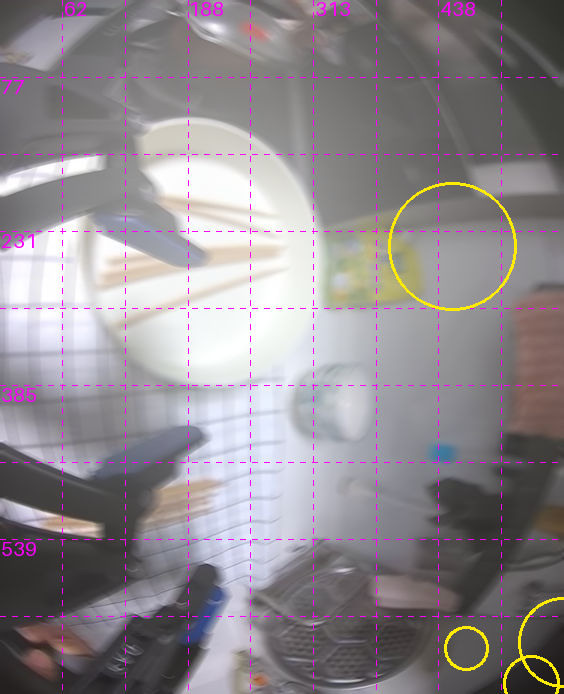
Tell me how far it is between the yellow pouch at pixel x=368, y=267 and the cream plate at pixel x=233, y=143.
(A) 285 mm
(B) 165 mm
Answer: (A) 285 mm
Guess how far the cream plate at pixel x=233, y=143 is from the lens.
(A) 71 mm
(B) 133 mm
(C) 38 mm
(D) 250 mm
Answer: (D) 250 mm
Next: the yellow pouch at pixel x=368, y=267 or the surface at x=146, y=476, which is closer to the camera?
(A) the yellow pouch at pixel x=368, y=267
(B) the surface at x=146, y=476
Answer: (B) the surface at x=146, y=476
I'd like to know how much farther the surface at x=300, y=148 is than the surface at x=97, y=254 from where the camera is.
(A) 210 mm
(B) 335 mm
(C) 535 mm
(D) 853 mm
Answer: (A) 210 mm
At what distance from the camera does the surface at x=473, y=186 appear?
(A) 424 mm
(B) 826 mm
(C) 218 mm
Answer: (C) 218 mm
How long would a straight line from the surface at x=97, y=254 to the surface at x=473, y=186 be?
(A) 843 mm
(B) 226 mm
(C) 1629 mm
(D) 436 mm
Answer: (D) 436 mm
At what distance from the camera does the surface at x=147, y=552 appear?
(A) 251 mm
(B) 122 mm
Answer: (A) 251 mm
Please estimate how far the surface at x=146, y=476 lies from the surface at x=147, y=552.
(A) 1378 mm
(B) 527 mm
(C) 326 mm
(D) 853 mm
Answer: (C) 326 mm
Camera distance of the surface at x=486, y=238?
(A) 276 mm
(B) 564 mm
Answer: (A) 276 mm
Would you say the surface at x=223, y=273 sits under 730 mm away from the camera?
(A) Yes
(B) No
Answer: (A) Yes
